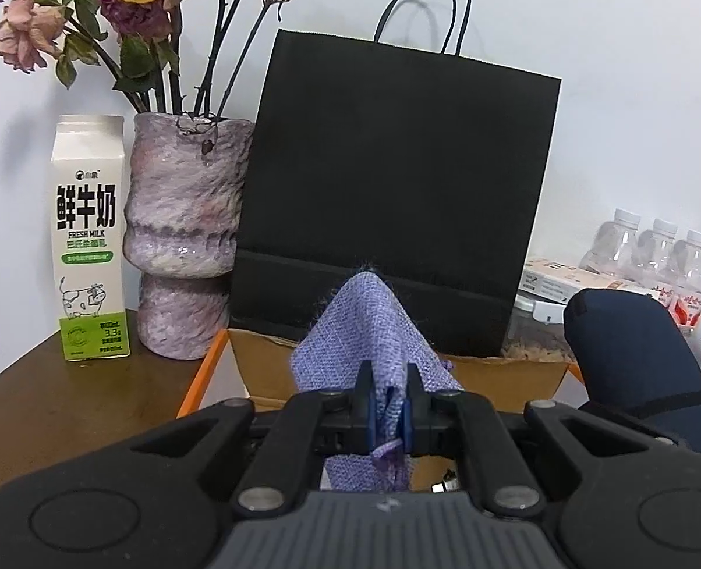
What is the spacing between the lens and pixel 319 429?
9.0 centimetres

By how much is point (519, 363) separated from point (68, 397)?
16.11 inches

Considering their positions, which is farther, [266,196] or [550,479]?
[266,196]

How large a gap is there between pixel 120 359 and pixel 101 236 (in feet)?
0.415

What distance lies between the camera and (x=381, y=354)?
0.136m

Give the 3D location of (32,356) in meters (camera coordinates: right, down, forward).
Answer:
(-0.327, 0.077, 0.352)

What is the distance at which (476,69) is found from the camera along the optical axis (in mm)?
315

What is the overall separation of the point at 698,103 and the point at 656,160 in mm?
113

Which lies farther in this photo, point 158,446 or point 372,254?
point 372,254

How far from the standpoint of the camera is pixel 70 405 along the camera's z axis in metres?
0.309

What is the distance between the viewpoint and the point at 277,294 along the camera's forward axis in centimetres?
38.5

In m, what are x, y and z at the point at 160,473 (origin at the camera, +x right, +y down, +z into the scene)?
(-0.033, 0.032, 0.064)

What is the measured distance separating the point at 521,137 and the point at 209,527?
35.1 cm

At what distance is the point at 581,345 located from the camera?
6.49 inches

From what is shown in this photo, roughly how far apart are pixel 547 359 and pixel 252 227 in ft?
0.990

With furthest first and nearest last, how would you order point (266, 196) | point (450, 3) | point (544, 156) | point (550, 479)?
point (450, 3) > point (266, 196) > point (544, 156) > point (550, 479)

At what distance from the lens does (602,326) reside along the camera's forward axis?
16.0 centimetres

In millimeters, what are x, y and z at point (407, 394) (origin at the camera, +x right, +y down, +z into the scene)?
(15, 30, 116)

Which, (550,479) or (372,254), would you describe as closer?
(550,479)

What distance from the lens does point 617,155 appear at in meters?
0.425

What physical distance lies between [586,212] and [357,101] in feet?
0.987

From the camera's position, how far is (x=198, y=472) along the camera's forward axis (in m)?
0.066

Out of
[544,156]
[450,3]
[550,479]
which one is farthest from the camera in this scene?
[450,3]
